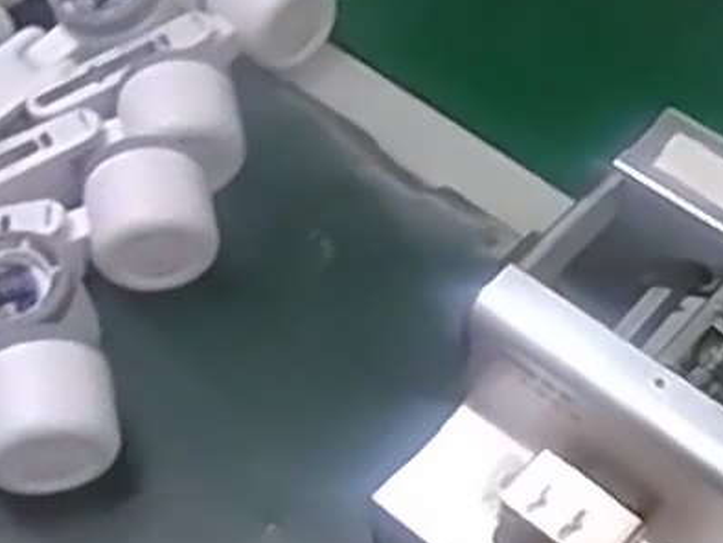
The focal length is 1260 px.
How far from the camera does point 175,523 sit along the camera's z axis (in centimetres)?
54.9

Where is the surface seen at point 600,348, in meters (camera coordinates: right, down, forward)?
(0.080, 0.026, 0.416)

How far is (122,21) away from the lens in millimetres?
655

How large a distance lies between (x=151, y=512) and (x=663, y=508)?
22.9 centimetres

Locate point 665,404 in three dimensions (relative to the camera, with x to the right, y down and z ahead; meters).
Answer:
(0.099, 0.043, 0.405)

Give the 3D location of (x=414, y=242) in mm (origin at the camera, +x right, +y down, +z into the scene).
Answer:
(27, -14, 624)

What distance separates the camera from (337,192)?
25.11 inches

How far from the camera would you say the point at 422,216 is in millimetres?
634

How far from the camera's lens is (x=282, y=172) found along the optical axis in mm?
640

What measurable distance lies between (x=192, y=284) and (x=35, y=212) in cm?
7.7

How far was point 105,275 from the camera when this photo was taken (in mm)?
593

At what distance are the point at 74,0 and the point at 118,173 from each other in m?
0.110

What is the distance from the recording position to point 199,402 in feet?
1.902

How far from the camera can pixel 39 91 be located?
0.644m

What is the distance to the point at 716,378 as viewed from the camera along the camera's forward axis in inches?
19.18

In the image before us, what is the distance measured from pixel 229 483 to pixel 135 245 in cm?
11.9
